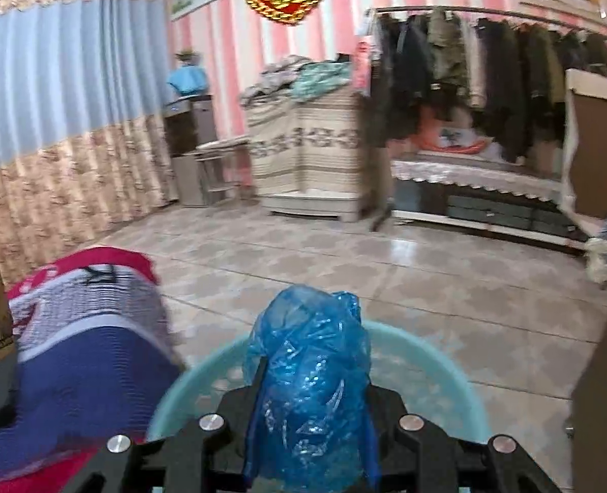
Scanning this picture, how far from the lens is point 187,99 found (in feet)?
7.850

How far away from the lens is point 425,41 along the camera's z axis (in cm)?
129.6

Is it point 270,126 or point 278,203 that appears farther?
point 278,203

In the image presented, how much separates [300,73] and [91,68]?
1873 millimetres

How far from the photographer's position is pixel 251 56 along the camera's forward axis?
226.9 cm

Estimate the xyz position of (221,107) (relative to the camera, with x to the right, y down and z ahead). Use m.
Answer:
(-0.747, -1.290, 2.615)

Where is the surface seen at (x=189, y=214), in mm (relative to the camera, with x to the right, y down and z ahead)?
(-988, -296, 2598)

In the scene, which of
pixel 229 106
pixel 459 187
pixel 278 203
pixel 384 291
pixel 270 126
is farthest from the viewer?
pixel 229 106

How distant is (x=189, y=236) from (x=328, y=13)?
1925 mm

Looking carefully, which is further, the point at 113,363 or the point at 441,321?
the point at 441,321

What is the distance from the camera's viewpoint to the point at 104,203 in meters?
2.367

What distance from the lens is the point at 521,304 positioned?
1.027m

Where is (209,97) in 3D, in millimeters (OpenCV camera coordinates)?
(-856, -1391, 2570)

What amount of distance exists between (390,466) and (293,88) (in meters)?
1.947

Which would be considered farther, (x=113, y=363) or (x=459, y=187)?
(x=459, y=187)

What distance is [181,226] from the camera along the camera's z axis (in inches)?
90.90

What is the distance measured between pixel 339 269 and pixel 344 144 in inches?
30.67

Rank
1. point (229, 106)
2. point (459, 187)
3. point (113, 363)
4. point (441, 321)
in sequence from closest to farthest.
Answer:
1. point (113, 363)
2. point (441, 321)
3. point (459, 187)
4. point (229, 106)

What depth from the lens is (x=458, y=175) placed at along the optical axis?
1569mm

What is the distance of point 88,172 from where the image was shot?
7.139 ft

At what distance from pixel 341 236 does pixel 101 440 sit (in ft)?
5.446

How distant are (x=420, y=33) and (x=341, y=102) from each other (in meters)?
0.617

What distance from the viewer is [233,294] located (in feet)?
4.359
